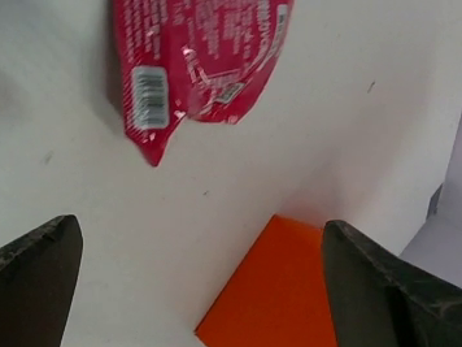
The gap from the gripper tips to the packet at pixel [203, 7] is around 8 cm.
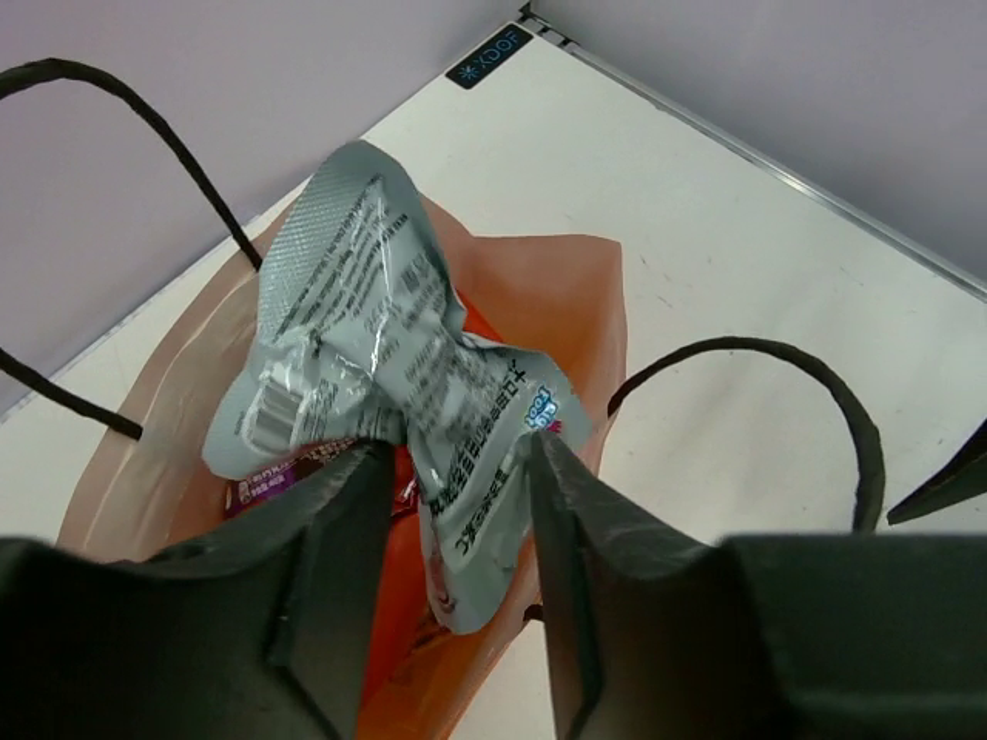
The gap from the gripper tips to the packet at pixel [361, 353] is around 4 cm.
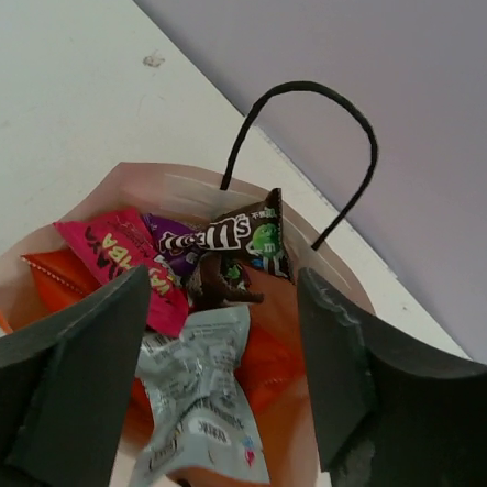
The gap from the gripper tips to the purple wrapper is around 15 cm.
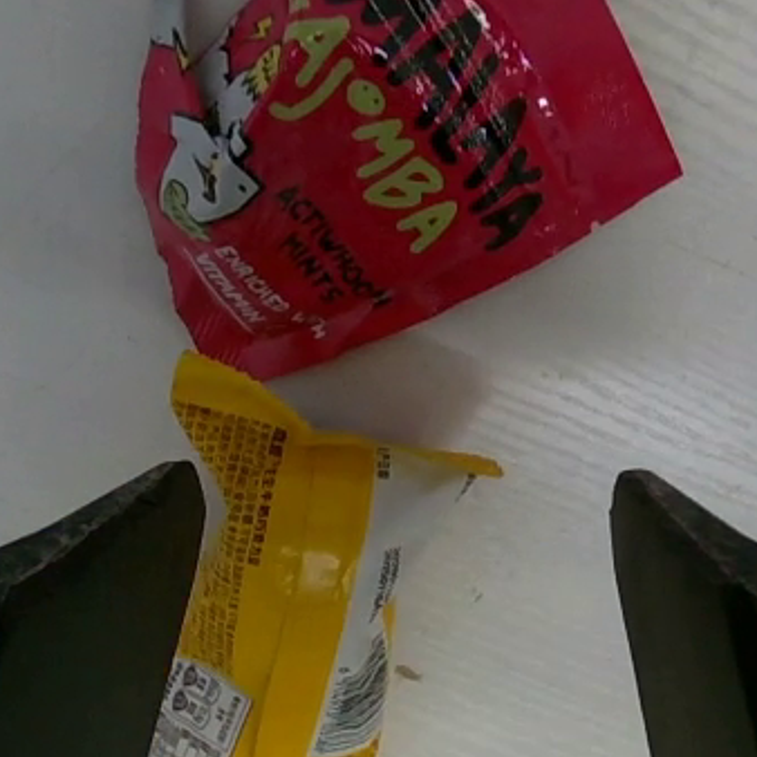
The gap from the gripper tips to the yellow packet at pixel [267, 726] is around 8 cm.
